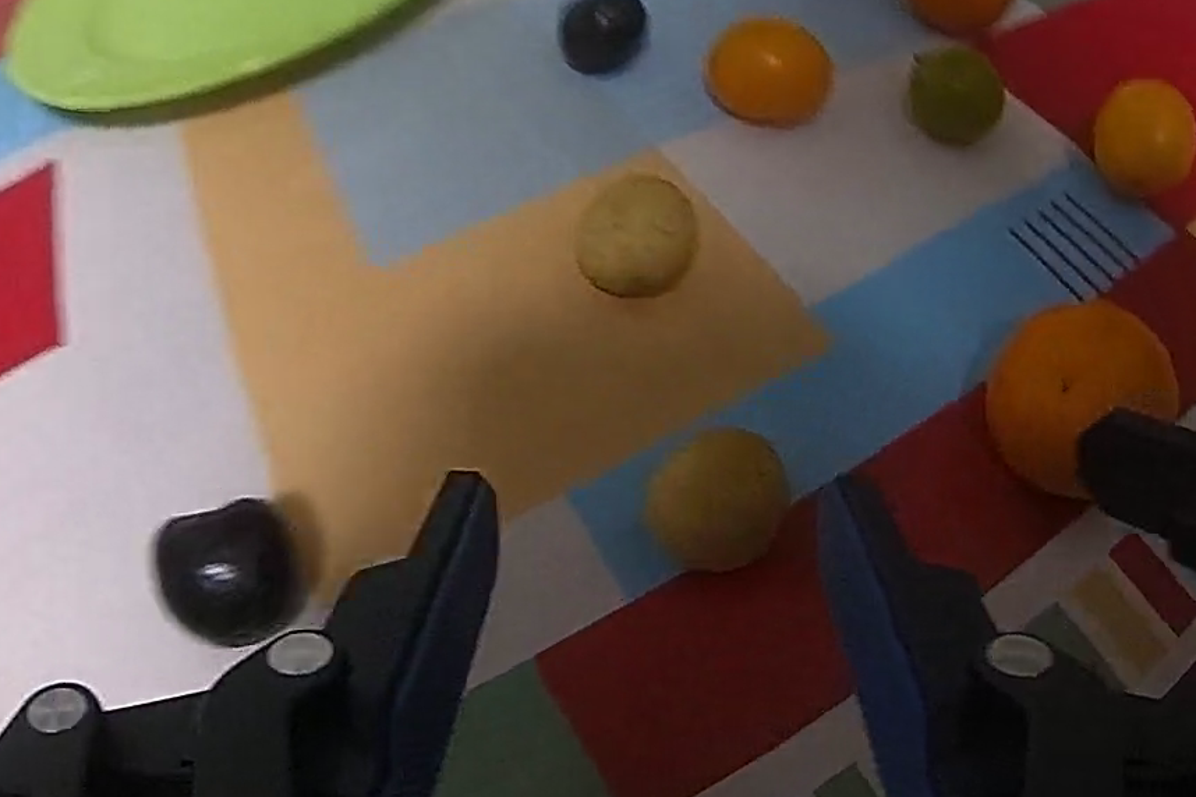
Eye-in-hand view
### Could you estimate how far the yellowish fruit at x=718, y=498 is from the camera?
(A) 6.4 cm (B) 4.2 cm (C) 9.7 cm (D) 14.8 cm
D

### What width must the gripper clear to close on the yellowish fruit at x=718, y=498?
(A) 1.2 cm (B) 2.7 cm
B

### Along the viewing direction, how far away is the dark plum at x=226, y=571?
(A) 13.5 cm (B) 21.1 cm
A

